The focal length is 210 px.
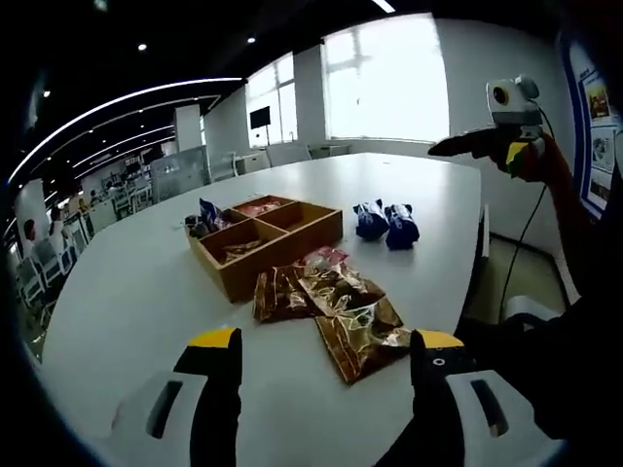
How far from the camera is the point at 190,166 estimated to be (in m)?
1.107

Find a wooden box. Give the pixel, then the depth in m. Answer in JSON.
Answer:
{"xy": [292, 251], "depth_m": 0.259}

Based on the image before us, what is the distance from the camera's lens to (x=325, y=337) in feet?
0.503

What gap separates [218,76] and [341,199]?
4374 mm

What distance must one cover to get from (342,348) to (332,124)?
10.007ft

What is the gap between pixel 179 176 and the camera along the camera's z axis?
107.7 cm

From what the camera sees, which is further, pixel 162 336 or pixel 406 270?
pixel 406 270

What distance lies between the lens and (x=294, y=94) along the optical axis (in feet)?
9.394

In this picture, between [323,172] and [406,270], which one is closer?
[406,270]

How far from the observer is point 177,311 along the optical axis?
188 millimetres

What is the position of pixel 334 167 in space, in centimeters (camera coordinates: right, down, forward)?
(6.1, -36.6, 104.2)

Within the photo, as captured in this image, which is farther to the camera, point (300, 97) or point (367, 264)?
point (300, 97)

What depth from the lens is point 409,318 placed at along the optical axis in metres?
0.175

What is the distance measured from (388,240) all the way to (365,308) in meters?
0.139

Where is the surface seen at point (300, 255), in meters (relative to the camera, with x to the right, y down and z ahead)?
(-0.030, 0.025, 0.270)

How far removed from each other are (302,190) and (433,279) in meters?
0.503

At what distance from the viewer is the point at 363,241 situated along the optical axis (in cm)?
31.8

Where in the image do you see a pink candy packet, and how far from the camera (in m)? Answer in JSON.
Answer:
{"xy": [326, 258], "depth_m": 0.247}

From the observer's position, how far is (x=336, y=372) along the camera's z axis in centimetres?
13.4

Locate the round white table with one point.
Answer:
(146, 292)
